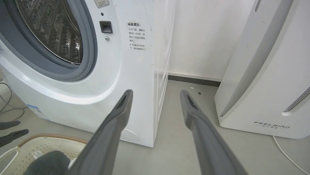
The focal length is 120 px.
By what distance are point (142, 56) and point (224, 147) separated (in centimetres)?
20.3

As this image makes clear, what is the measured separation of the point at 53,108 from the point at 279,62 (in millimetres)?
793

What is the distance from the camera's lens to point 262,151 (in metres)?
0.513

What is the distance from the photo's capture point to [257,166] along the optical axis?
18.36 inches

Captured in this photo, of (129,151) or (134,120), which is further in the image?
(129,151)

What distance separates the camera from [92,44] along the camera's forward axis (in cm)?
26.2

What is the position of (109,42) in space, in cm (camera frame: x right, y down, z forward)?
(-9.4, -9.3, 25.0)

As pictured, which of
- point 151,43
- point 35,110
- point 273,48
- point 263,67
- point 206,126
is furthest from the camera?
point 35,110

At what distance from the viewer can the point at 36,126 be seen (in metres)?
0.591

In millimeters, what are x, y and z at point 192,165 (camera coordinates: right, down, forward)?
(153, 318, 477)

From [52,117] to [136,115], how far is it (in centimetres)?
46.1

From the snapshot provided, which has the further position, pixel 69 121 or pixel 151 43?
pixel 69 121

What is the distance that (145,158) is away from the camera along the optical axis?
0.494 meters

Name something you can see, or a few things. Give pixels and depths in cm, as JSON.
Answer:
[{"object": "sticker", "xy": [37, 153], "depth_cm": 41.0}]

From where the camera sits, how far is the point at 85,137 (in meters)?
0.544

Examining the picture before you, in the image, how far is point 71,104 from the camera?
16.37 inches

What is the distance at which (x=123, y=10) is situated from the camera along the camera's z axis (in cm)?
18.7

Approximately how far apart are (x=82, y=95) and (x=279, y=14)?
2.013 ft
